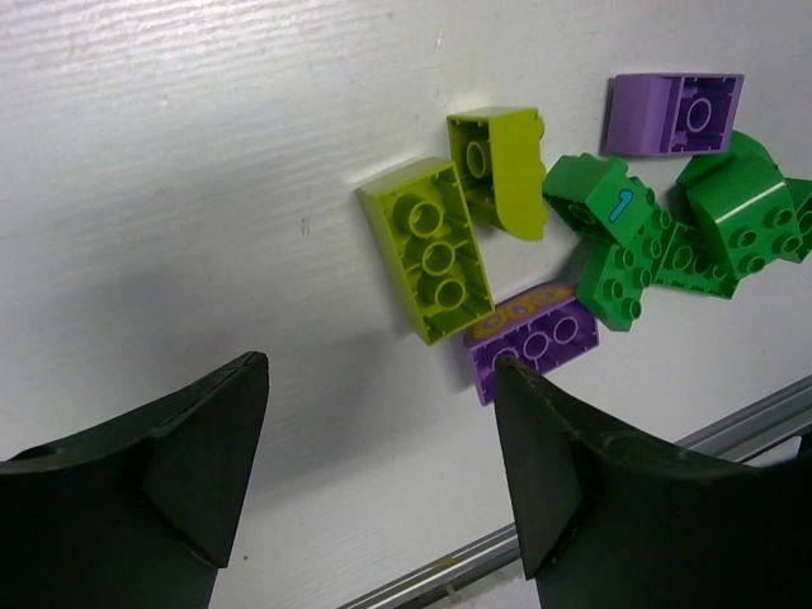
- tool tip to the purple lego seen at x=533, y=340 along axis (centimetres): 4.8
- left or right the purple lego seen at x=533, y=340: right
